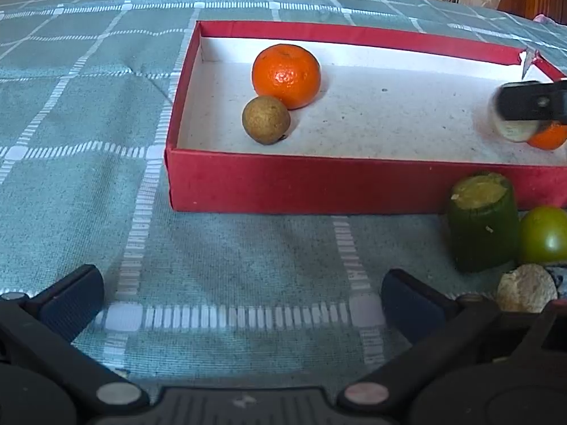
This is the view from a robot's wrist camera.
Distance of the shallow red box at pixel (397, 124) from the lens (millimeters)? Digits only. 262
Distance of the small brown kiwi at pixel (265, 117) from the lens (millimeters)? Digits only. 222
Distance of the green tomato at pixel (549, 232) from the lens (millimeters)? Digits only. 144
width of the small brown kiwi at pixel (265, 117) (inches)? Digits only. 1.0
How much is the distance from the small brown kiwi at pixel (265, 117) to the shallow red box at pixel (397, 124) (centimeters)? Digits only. 9.7
